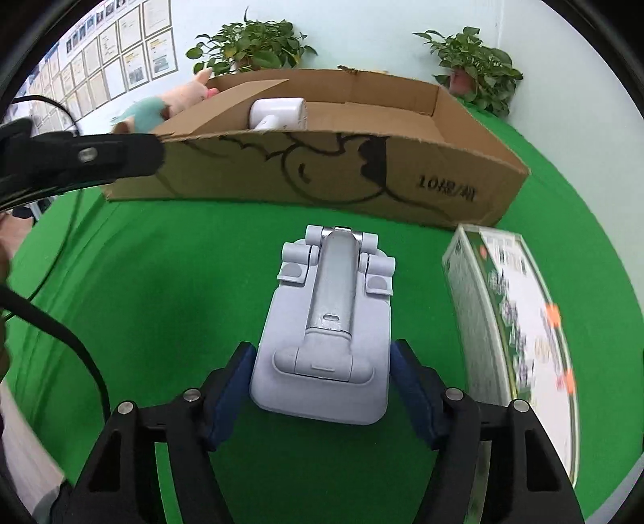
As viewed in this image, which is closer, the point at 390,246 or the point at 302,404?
the point at 302,404

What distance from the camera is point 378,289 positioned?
0.12 meters

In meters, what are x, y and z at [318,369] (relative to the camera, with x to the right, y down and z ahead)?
(-0.002, 0.035, 0.096)

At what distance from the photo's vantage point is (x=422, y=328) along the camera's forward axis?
135 mm

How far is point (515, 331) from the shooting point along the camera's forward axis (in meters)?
0.09

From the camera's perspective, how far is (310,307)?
0.11 meters

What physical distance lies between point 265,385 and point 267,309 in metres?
0.05

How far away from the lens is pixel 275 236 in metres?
0.17

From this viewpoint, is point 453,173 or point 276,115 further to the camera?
point 276,115

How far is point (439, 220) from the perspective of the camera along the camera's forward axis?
176 millimetres

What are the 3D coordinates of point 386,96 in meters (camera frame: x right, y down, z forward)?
(0.115, -0.333, 0.343)

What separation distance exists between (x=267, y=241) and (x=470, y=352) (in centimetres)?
14.7

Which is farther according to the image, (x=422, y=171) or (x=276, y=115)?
(x=276, y=115)

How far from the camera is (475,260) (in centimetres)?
12.0

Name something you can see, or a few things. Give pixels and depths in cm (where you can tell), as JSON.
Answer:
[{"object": "open cardboard box", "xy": [322, 161]}, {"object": "folded light-grey phone stand", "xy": [330, 323], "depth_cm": 10.6}, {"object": "green-and-white carton", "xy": [514, 314], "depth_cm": 10.0}]

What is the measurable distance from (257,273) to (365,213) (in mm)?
93

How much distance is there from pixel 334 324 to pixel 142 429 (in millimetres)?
87

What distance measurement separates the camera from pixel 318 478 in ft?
0.29
